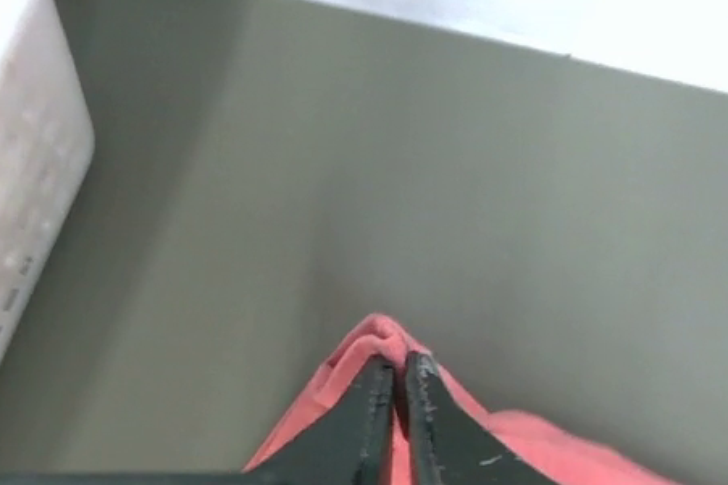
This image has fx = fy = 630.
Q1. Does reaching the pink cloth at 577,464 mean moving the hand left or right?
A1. right

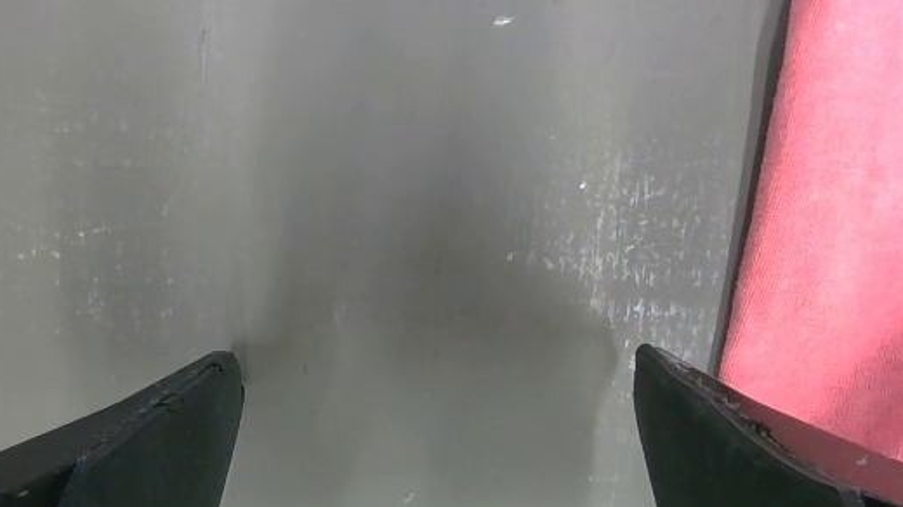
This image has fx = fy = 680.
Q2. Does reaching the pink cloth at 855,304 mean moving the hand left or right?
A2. right

